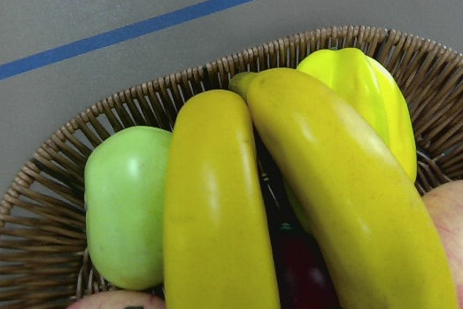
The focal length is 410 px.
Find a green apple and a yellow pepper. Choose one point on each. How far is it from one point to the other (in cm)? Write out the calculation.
Green apple: at (127, 198), depth ≈ 18.0 cm
Yellow pepper: at (365, 92), depth ≈ 19.3 cm
Gap in the image plane ≈ 12.0 cm
Depth gap = 19.3 - 18.0 = 1.3 cm
Total distance = √(gap in the image plane² + depth gap²) = √(12.0² + 1.3²) = 12.1 cm
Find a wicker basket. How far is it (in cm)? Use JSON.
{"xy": [47, 181], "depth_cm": 22.1}
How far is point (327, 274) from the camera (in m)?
0.176
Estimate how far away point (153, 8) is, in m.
0.281
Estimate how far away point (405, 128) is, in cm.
19.4
